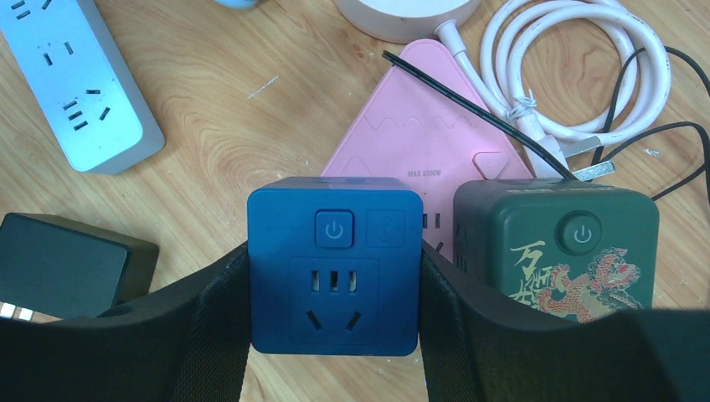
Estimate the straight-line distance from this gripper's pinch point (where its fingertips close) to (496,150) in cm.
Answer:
8.6

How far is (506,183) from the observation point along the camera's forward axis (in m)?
0.15

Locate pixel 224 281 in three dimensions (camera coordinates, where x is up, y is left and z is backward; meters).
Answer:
(-0.024, 0.036, -0.102)

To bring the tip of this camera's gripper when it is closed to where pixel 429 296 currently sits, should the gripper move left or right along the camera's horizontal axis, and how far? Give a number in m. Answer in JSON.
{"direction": "right", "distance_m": 0.030}

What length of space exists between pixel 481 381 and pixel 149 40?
242 mm

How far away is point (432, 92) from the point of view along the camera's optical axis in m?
0.17

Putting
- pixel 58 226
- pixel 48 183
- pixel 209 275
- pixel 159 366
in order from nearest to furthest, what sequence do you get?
pixel 159 366 → pixel 209 275 → pixel 58 226 → pixel 48 183

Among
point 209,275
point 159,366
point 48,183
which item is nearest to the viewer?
point 159,366

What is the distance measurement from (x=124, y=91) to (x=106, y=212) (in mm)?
72

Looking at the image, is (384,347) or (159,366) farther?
(384,347)

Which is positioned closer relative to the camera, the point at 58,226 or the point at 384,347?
the point at 384,347

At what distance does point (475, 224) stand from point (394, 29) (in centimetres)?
12.5

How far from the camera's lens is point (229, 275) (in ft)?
0.35

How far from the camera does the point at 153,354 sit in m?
0.07

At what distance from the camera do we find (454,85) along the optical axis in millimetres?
174

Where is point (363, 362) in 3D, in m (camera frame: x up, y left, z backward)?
(-0.093, -0.007, -0.204)

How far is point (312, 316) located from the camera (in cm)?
11.3

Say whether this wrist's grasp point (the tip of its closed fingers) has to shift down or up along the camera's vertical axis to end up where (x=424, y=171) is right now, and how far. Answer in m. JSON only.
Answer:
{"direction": "up", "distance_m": 0.032}

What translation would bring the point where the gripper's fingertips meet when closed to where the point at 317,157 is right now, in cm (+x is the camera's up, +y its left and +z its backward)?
(4.3, 1.4, -6.0)

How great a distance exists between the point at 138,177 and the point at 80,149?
0.03 m

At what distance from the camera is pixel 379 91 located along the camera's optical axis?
168 mm

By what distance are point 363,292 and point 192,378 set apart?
0.05 meters

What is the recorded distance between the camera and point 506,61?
19.9 cm

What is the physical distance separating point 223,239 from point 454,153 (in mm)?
136

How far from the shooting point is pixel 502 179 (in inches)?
6.43

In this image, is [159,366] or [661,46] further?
[661,46]

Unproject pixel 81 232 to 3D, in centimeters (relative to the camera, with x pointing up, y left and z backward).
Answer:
(-1.7, 13.6, -18.0)
